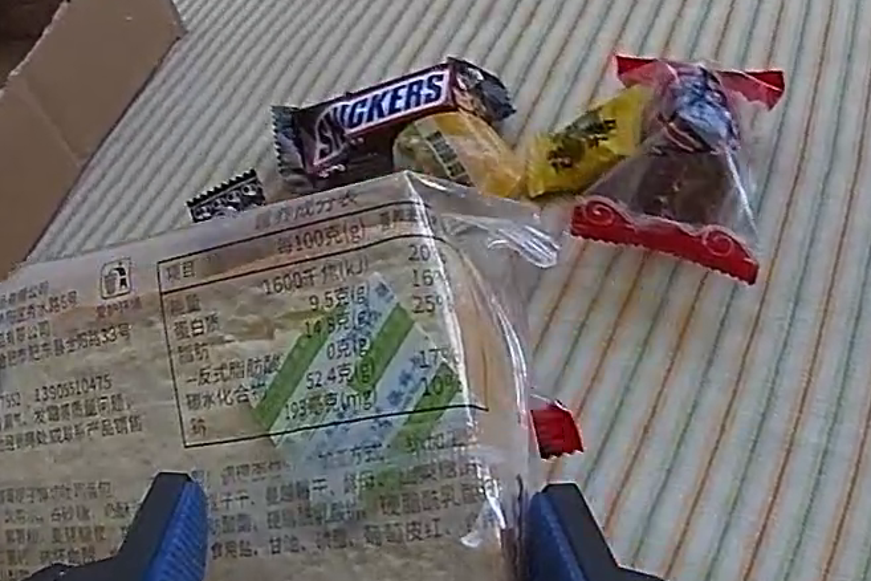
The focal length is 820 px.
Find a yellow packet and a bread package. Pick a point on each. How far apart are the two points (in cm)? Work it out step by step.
Yellow packet: pixel (450, 146), depth ≈ 25.3 cm
Bread package: pixel (324, 356), depth ≈ 11.9 cm
Gap across the image ≈ 6.5 cm
Depth gap = 25.3 - 11.9 = 13.4 cm
Distance = √(gap across the image² + depth gap²) = √(6.5² + 13.4²) = 14.9 cm
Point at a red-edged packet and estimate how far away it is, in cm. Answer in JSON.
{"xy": [684, 199], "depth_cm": 20.9}
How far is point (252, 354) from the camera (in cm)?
12.4
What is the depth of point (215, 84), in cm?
34.6
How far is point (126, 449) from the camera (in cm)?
12.8
